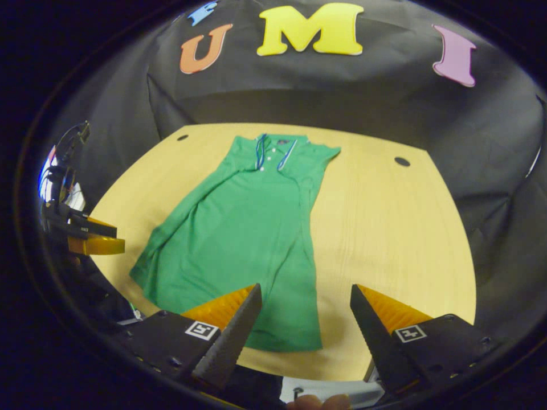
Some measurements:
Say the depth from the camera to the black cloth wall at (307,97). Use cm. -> 50.8 centimeters
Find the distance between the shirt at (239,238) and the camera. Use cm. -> 30.8 centimeters
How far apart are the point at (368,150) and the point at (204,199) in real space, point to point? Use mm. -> 499 millimeters
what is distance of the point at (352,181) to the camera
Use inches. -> 15.7 inches
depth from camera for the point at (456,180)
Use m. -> 0.403 meters
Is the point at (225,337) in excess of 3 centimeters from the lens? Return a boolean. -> true
